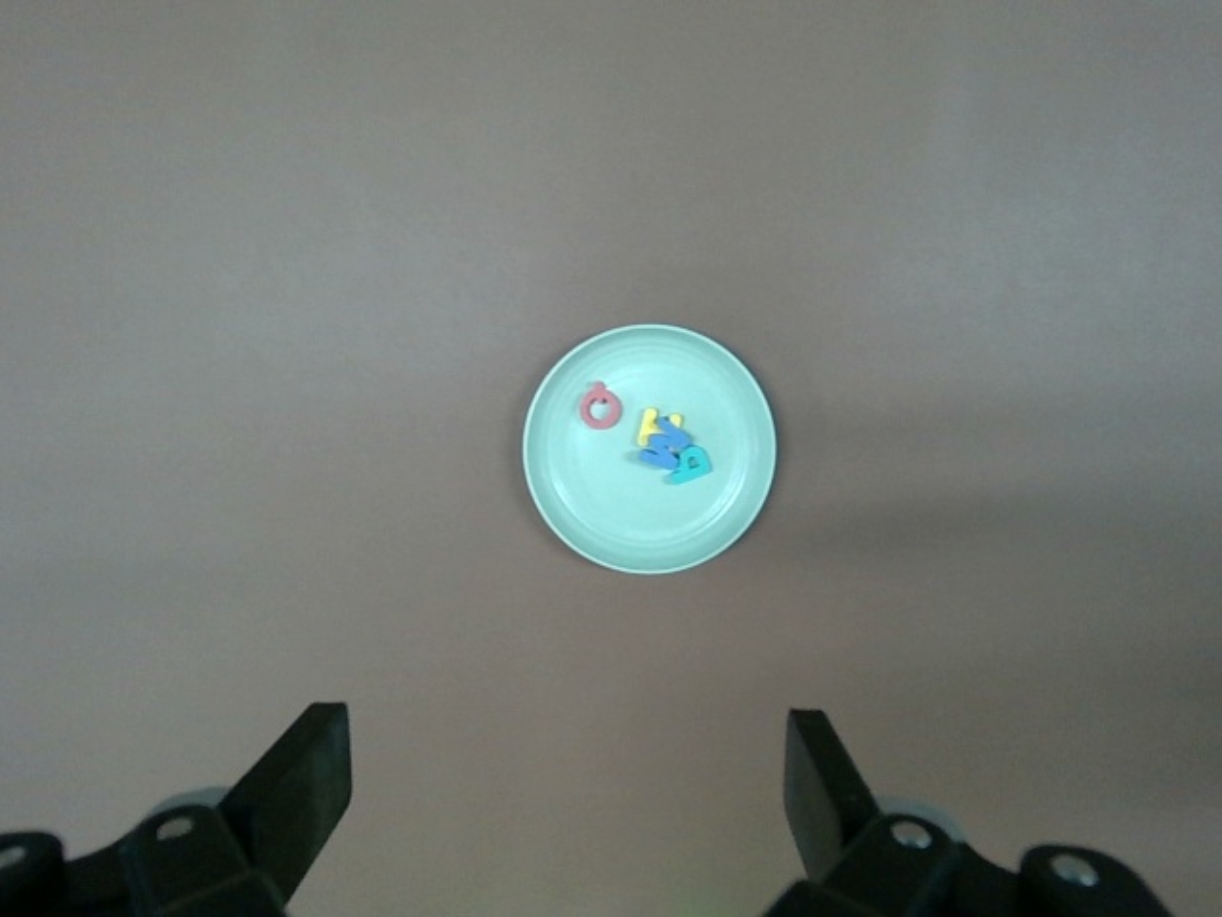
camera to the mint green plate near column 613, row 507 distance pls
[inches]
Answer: It's 24in away.
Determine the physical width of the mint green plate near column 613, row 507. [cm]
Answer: About 20cm across.
